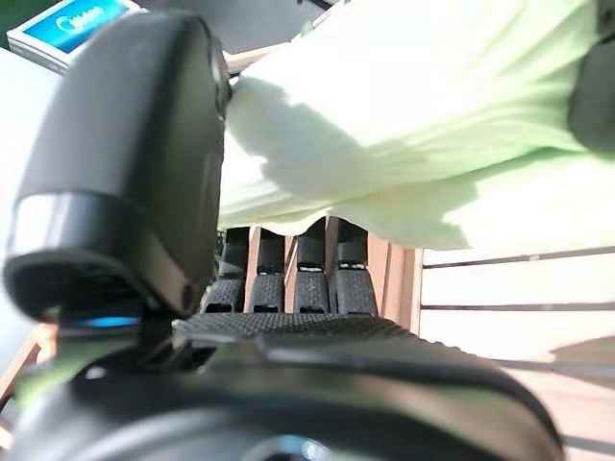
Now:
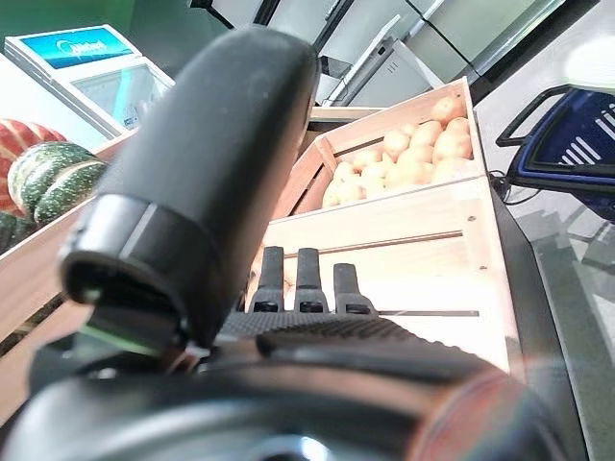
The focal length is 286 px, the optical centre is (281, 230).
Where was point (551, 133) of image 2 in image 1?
out of view
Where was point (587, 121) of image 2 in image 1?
out of view
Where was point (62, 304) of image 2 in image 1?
hidden
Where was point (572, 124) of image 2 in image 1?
out of view
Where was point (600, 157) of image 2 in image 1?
out of view
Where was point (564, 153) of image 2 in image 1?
out of view
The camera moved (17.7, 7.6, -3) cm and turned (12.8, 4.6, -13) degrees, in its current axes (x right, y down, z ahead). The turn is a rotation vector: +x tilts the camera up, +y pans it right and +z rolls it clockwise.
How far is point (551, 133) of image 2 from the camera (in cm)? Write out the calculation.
Same point in image 1: out of view, so can't triangulate
Depth by eye ≈ 50.8 cm
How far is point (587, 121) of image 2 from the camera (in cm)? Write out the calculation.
Same point in image 1: out of view, so can't triangulate
Depth by eye ≈ 49.6 cm
